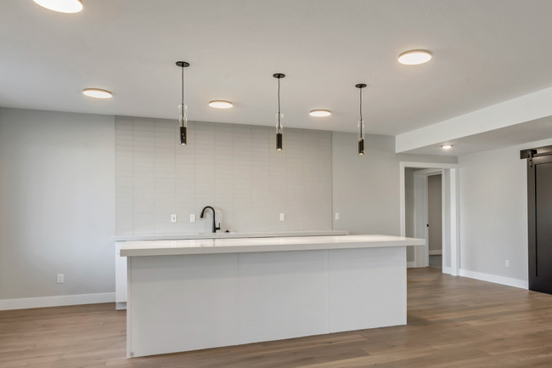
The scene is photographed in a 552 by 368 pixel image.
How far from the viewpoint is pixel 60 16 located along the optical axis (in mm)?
3120

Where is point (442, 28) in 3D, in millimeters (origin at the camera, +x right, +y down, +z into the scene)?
(1226, -1128, 3076)

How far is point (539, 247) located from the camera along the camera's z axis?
587cm

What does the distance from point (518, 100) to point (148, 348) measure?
15.5ft

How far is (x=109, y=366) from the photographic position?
10.9 ft

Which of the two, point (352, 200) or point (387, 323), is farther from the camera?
point (352, 200)

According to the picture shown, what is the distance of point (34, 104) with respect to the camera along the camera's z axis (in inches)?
218

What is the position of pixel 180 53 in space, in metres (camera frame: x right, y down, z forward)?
(-0.78, -1.07, 3.72)

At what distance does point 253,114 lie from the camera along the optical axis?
19.0 ft

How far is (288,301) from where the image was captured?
12.8ft

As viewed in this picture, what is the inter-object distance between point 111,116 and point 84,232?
1.61 meters

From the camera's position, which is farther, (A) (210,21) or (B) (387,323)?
(B) (387,323)

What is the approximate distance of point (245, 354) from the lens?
11.4 ft

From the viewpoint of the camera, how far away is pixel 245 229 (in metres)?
6.40

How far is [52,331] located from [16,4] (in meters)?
3.09

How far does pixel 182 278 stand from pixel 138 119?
320 cm

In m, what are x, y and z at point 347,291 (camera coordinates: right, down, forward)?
(0.73, 1.08, 4.11)

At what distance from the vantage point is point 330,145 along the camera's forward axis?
22.7 feet

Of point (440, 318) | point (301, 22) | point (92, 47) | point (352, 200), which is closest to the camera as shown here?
point (301, 22)

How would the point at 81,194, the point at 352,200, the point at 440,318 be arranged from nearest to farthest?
the point at 440,318 < the point at 81,194 < the point at 352,200

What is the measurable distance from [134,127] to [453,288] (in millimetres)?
5231

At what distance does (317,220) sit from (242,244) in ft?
10.4

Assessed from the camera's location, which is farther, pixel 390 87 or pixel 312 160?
pixel 312 160
